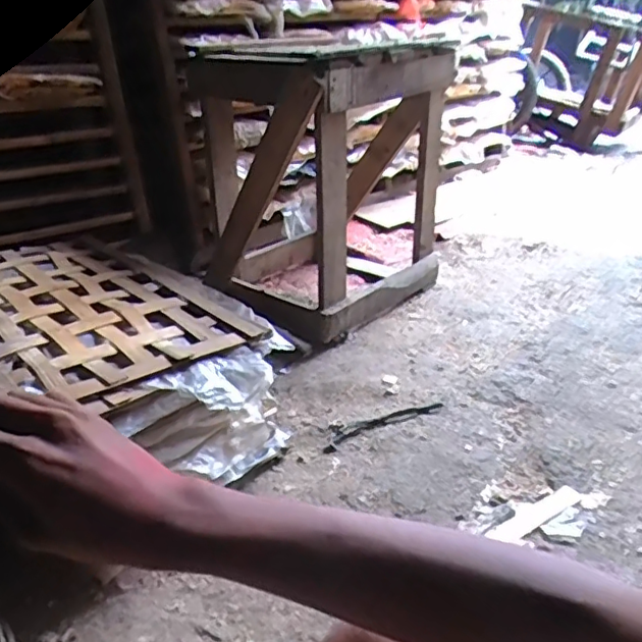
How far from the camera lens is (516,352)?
1284mm

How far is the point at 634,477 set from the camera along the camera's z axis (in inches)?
35.29

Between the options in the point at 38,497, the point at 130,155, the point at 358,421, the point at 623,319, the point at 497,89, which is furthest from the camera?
the point at 497,89

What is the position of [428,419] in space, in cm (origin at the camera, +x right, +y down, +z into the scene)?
(19.1, 17.5, 105.8)

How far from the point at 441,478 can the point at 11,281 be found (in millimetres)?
742

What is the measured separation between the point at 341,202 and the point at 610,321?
685 mm

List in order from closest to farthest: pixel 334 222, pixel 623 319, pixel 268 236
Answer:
pixel 334 222 → pixel 623 319 → pixel 268 236

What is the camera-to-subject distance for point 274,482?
0.96m

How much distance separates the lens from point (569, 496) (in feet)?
2.81

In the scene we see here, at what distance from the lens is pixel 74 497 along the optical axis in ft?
1.07

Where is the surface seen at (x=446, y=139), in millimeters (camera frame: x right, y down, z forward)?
(502, -726, 2375)

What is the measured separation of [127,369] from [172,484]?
0.41 meters

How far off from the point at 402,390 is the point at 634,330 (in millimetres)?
578

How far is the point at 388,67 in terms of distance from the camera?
1215 millimetres

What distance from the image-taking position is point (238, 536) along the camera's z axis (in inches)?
13.37

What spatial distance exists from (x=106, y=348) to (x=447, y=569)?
576mm

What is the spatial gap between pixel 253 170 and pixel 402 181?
1019mm

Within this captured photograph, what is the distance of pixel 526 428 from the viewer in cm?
102.5

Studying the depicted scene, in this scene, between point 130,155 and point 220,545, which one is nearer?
point 220,545

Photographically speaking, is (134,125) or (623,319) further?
(134,125)

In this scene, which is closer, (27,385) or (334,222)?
(27,385)

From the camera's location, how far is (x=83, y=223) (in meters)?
1.58

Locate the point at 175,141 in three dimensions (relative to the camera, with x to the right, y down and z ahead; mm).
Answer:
(-399, -495, 1638)
